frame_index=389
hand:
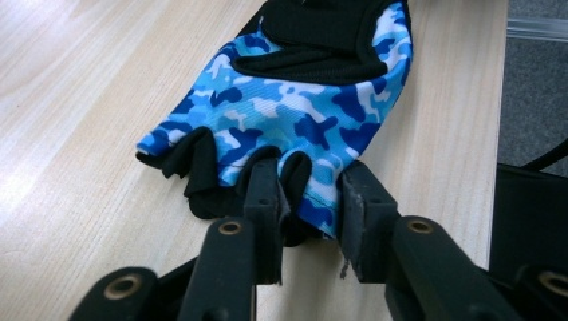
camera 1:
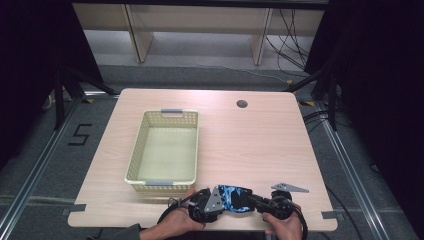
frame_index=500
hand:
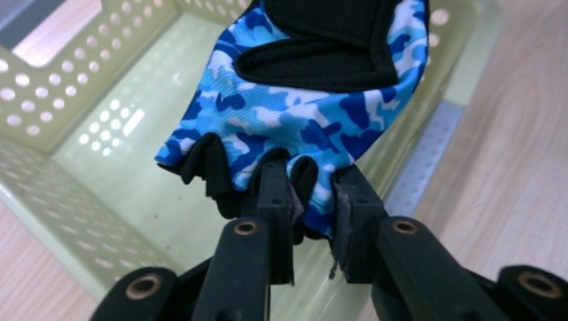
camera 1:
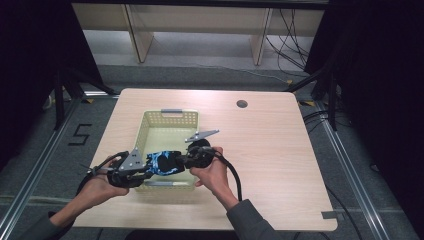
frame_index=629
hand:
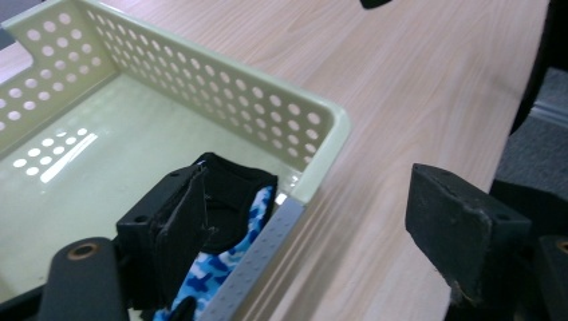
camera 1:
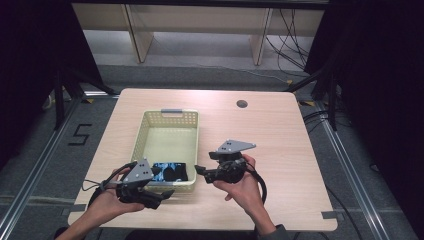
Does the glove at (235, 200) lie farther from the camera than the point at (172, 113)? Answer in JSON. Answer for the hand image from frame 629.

{"value": false}

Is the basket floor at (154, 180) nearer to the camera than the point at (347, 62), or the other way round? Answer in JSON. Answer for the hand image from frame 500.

{"value": "point at (347, 62)"}

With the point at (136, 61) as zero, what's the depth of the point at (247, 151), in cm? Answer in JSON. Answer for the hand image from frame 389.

{"value_cm": -7.1}

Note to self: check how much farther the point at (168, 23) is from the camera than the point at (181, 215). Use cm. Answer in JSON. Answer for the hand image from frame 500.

{"value_cm": 8.6}

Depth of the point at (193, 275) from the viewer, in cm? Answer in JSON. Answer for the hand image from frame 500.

{"value_cm": 6.5}

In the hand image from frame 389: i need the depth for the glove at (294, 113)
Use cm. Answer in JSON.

{"value_cm": 8.5}

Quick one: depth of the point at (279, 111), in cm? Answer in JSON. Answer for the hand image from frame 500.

{"value_cm": 8.3}

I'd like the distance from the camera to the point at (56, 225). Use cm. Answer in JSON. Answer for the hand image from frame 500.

{"value_cm": 14.1}

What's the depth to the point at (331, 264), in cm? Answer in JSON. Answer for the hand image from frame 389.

{"value_cm": 10.3}

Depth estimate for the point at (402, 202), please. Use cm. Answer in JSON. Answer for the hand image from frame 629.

{"value_cm": 22.7}

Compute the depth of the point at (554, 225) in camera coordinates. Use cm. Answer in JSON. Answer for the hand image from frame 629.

{"value_cm": 30.8}

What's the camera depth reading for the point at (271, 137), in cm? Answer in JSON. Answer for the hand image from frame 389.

{"value_cm": 9.2}

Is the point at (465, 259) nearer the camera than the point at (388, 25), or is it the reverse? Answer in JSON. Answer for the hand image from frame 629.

{"value": "point at (465, 259)"}

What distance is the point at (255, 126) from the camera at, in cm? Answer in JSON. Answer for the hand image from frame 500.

{"value_cm": 8.6}

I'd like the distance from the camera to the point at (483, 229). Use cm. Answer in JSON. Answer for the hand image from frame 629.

{"value_cm": 6.5}

